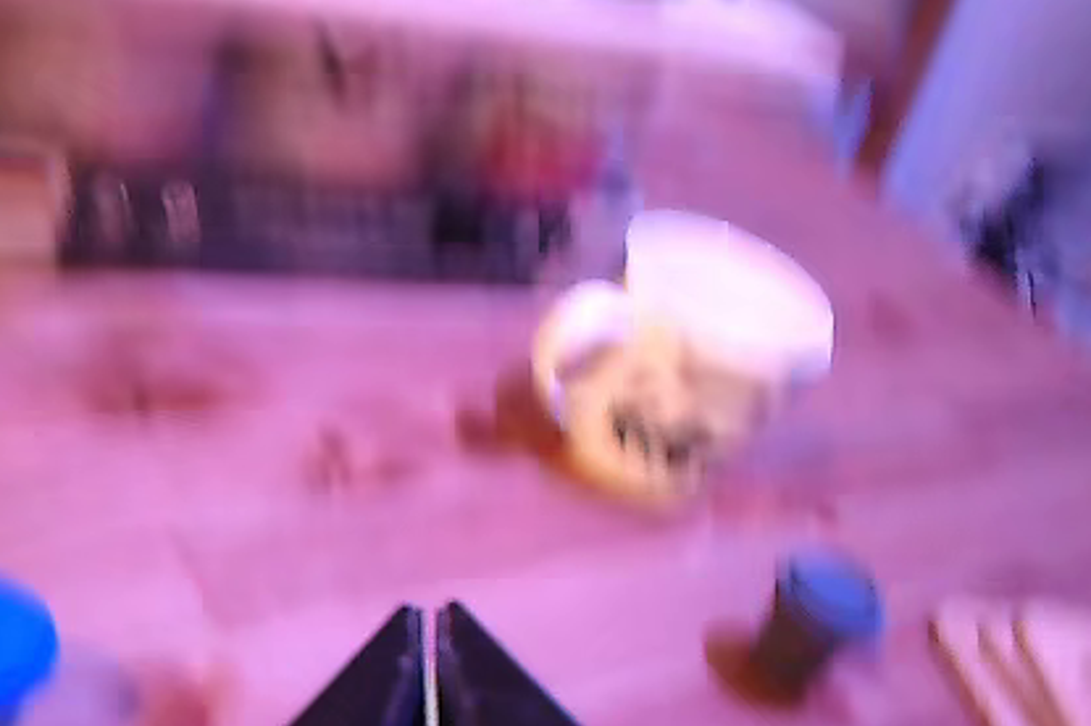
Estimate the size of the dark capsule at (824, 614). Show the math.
Real span ≈ 4.5 cm
Endpoints: (803, 684), (842, 556)
Apparent span = √((842 − 803)² + (684 − 556)²) = 134 px
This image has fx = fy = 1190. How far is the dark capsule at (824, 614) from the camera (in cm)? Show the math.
Depth = focal length × real span ÷ apparent span = 1190 × 4.5 ÷ 134 = 40.0 cm
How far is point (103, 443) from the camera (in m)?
0.40
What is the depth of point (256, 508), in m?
0.40
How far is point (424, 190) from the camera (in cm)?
50.5
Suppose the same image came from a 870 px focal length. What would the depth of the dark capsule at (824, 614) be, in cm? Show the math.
Depth = focal length × real span ÷ apparent span = 870 × 4.5 ÷ 134 = 29.2 cm
